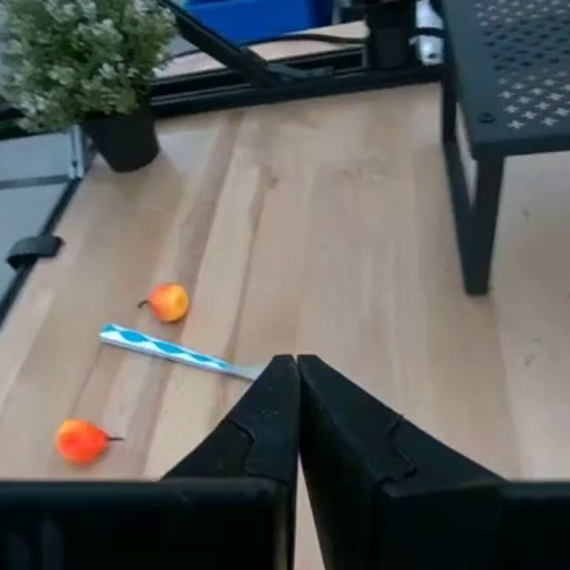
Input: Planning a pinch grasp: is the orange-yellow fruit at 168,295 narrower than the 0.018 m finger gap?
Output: No
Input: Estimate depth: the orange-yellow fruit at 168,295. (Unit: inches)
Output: 16.3 in
